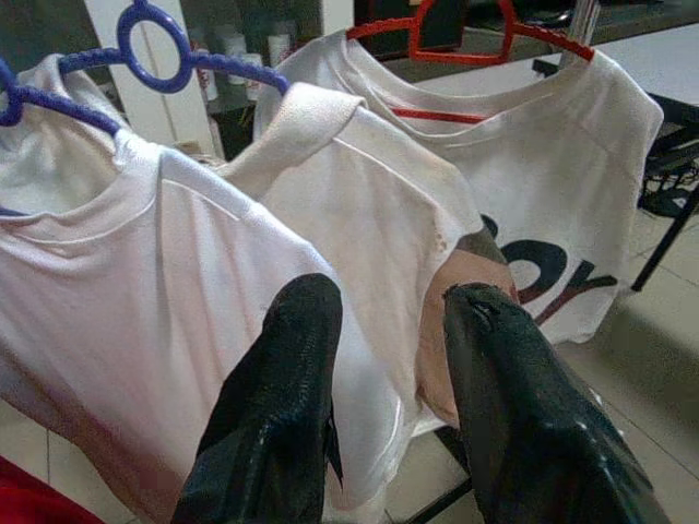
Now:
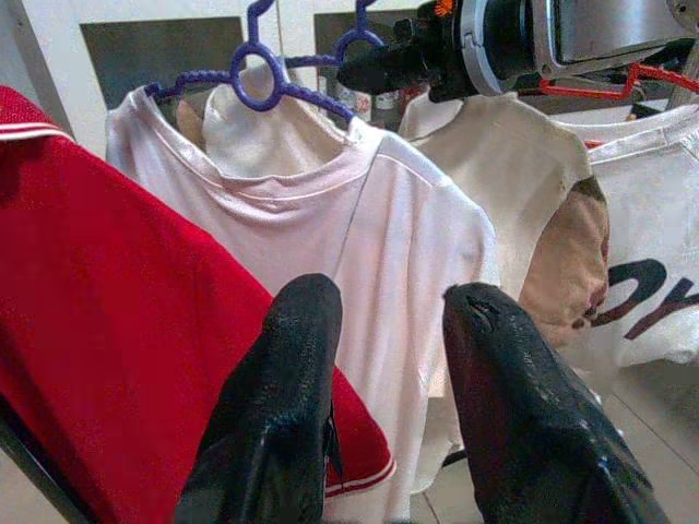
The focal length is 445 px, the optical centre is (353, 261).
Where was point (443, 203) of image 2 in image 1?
[259, 239]
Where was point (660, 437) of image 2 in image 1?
[587, 384]
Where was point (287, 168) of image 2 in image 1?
[72, 200]
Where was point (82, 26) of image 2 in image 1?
out of view
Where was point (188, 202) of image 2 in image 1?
out of view
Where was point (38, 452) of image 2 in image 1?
out of view
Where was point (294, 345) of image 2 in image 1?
on the gripper
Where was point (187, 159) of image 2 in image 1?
out of view
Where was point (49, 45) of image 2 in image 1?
out of view
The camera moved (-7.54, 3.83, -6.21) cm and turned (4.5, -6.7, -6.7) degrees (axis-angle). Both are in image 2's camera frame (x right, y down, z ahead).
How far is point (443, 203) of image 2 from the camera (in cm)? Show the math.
Same point in image 1: (259, 239)
Lens distortion: small
With the camera's turn undone = (259, 239) rotated by (-4.5, 6.7, 6.7) degrees = (313, 266)
Shift in x = 313 - 443 = -130 px
Pixels from centre = 313 - 353 = -40 px
Depth = (focal length * move right - pixels from centre * move ahead) / shift = (445 * (-7.54) - (-40) * (-6.21)) / (-130) = (-3355.3 - 248.4) / (-130) = -3603.7 / (-130) = 27.7 cm
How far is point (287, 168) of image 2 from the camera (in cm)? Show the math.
Same point in image 1: (72, 200)
Lens distortion: small
With the camera's turn undone = (72, 200) rotated by (-4.5, 6.7, 6.7) degrees = (148, 211)
Shift in x = 148 - 287 = -139 px
Pixels from centre = 148 - 353 = -205 px
Depth = (focal length * move right - pixels from centre * move ahead) / shift = (445 * (-7.54) - (-205) * (-6.21)) / (-139) = (-3355.3 - 1273.05) / (-139) = -4628.35 / (-139) = 33.3 cm
